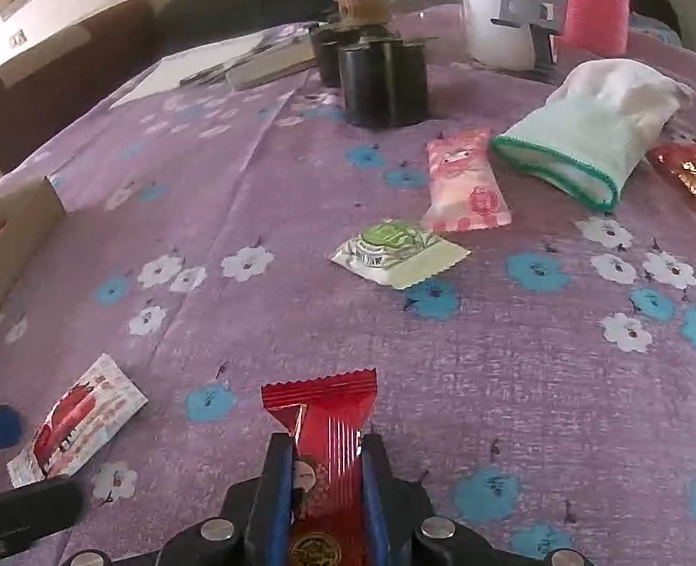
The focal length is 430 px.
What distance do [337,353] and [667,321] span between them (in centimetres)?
13.5

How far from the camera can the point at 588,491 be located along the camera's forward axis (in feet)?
0.343

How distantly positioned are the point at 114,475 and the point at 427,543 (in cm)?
12.4

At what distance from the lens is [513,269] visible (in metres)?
0.173

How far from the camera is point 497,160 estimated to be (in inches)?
9.05

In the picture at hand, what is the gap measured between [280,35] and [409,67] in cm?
38.3

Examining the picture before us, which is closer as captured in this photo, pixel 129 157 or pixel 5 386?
pixel 5 386

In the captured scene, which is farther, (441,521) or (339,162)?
(339,162)

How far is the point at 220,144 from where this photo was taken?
0.307 m

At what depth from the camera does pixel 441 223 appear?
187 millimetres

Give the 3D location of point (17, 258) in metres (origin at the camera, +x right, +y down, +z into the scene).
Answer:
(-0.235, -0.026, 0.245)

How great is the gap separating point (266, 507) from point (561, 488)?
8.8 centimetres

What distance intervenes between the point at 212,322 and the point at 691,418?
0.636 ft

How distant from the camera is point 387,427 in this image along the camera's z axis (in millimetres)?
133

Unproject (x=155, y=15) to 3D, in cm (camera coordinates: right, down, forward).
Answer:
(-82.7, -123.5, 154.6)

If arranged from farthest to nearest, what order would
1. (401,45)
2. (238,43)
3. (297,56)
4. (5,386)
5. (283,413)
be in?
(238,43) > (297,56) > (401,45) > (5,386) > (283,413)

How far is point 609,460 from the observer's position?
4.30 inches

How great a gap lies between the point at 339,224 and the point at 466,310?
0.265 ft

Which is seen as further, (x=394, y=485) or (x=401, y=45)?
(x=401, y=45)

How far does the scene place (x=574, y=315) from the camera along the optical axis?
151mm

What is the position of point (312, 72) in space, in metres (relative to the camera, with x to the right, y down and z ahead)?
(-0.033, -0.214, 0.403)

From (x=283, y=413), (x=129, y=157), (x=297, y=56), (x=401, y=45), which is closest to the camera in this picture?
(x=283, y=413)

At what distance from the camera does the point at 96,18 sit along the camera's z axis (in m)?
1.281
